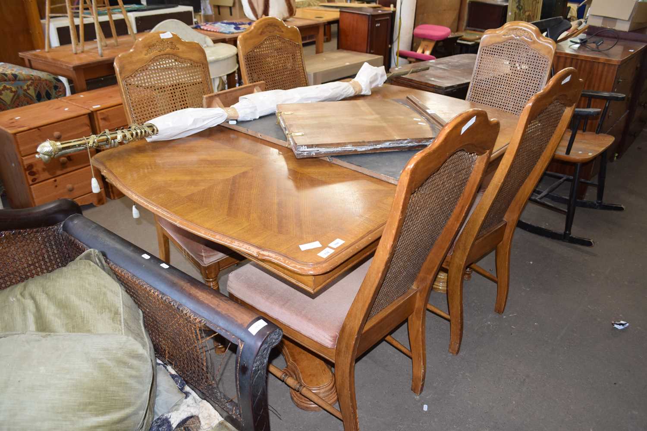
farther target (the chair seat cushion at (297,301), the white plastic wrapping at (265,103)):
white plastic wrapping
the wooden dining chair at (508,196) longest dimension (m):
1.10
distance the chair seat cushion at (297,301) to the chair backrest at (424,217) (m):
0.50
length estimate for the chair backrest at (424,217) (m):
0.77
closer to viewer the wooden dining chair at (508,196) vs the oak dining table:
oak dining table
